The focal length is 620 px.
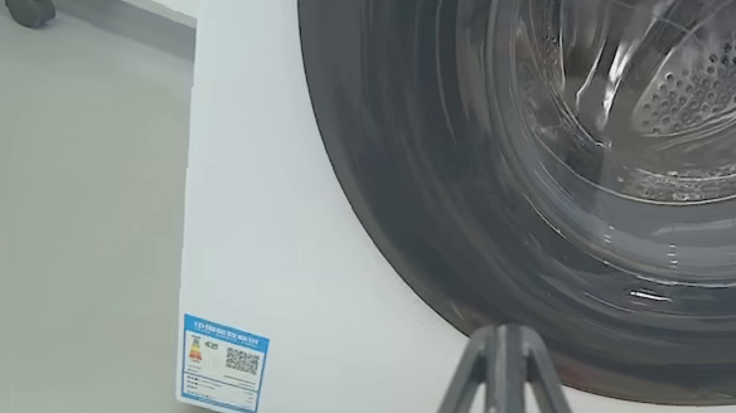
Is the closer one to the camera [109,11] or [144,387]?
[144,387]

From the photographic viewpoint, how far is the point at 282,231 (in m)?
0.447

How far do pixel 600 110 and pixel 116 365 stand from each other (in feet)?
1.665

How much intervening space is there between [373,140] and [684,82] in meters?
0.204

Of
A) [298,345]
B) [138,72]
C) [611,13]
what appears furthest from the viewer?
[138,72]

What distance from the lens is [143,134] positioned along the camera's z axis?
0.970 m

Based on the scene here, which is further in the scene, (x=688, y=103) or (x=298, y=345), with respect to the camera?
(x=298, y=345)

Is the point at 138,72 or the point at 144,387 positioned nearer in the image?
the point at 144,387

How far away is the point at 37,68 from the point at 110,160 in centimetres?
24.9

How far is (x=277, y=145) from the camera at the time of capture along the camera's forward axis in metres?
0.412

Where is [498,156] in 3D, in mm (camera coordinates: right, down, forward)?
(82, -31, 388)

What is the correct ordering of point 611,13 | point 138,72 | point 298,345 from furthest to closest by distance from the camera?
point 138,72 → point 298,345 → point 611,13

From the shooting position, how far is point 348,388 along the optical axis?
1.722 feet

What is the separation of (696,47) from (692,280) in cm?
15.2

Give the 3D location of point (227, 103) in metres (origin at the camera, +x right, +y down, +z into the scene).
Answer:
(-0.081, -0.059, 0.409)

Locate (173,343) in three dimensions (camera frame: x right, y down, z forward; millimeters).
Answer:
(-199, 143, 669)

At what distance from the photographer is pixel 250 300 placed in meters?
0.489

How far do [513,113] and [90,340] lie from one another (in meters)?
0.489

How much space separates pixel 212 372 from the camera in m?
0.547

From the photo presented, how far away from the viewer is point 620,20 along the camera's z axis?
14.74 inches

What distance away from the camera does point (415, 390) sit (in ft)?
1.676

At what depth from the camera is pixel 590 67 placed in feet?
1.283

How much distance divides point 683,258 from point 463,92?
19.3 cm
